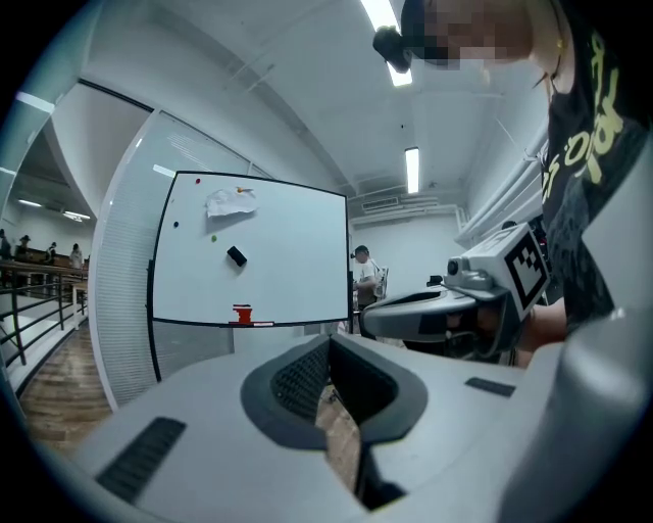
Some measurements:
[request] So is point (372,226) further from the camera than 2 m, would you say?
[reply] Yep
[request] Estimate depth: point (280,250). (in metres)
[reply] 0.786 m
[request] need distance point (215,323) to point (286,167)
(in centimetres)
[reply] 217.6 cm
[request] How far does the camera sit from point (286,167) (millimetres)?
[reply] 1998 mm
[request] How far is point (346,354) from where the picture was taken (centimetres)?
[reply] 8.5 cm
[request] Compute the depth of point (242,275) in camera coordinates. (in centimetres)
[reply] 68.8 cm
